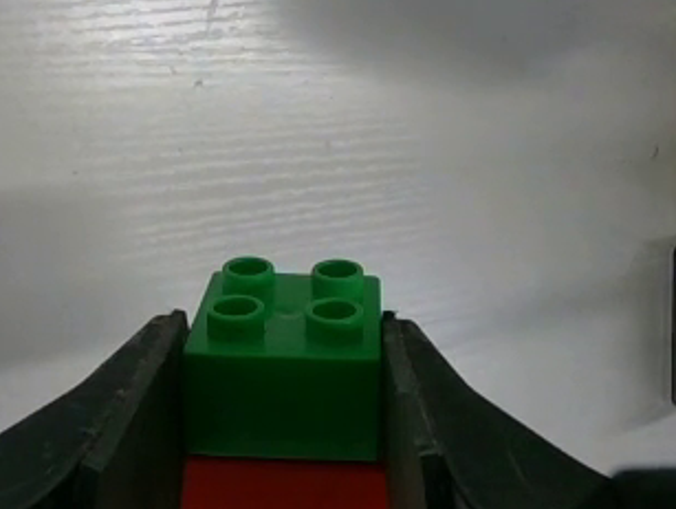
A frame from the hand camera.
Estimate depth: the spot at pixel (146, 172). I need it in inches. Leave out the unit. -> 9.4
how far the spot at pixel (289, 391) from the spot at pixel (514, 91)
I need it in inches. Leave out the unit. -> 7.4
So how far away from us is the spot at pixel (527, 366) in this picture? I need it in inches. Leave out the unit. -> 12.8
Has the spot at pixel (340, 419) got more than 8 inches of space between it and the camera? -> No.
